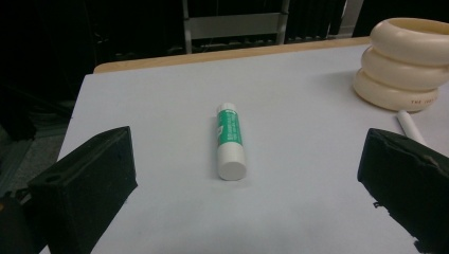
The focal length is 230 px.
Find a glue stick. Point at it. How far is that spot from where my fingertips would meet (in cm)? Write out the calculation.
Where the fingertips would meet: pixel (244, 142), depth: about 11.4 cm
Glue stick: pixel (231, 153), depth: about 20.7 cm
Ahead = object depth - fingertip depth = 20.7 - 11.4 = 9.3 cm
Right of the fingertips: about -0.4 cm
Down from the fingertips: about 1.6 cm
Distance = sqrt(ahead^2 + right^2 + down^2) = sqrt(9.3^2 + (-0.4)^2 + 1.6^2) = 9.4 cm
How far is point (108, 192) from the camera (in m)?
0.069
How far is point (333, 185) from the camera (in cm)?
21.0
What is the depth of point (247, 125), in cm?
28.0
